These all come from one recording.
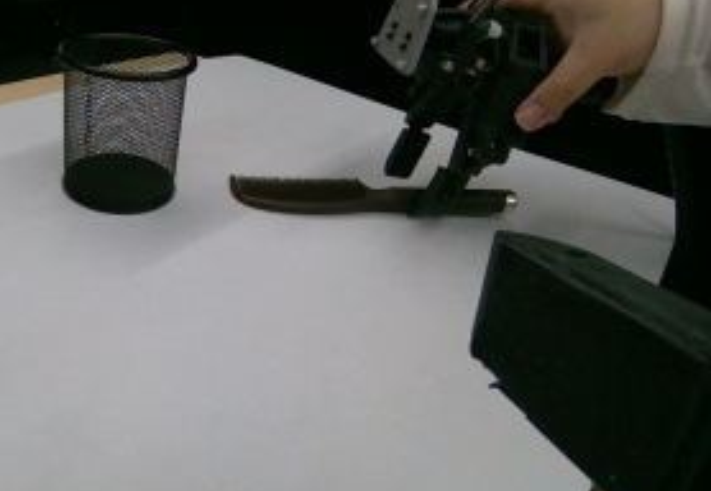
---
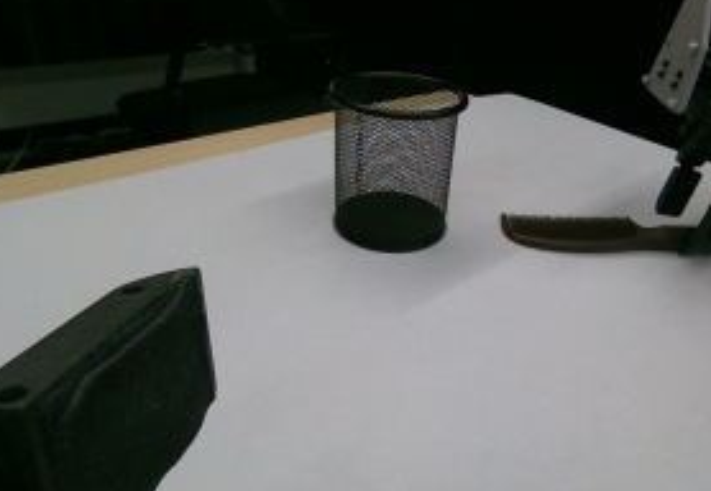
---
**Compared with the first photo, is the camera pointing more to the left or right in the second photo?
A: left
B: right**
A

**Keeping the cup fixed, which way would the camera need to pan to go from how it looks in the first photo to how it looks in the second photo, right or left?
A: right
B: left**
B

